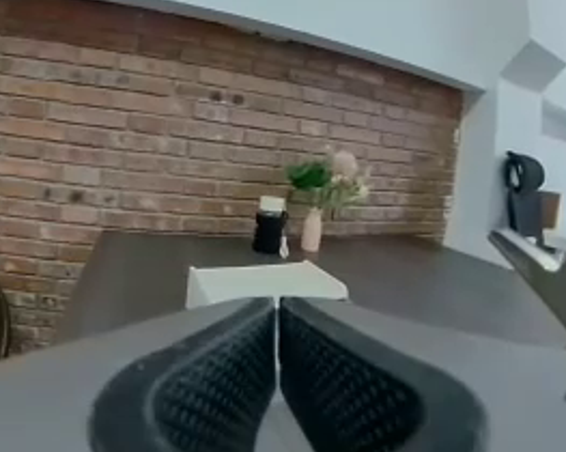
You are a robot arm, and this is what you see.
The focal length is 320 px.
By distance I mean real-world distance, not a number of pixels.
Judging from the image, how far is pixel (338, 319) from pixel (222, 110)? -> 95.7 centimeters.
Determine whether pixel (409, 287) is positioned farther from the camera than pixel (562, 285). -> Yes.
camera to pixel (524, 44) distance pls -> 101.2 centimeters.
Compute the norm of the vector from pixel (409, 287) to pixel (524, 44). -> 110.2 centimeters.
